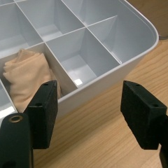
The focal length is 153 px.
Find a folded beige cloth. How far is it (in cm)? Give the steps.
Location: (27, 75)
Edges: (10, 91), (44, 57)
Size in the image = √((44 − 10)² + (91 − 57)²) = 48 px
Real size ≈ 5.4 cm
Depth = focal length × real size / size in the image = 153 × 5.4 / 48 = 17.2 cm
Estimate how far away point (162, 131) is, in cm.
7.1
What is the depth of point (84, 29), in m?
0.200
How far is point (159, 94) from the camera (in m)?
0.235
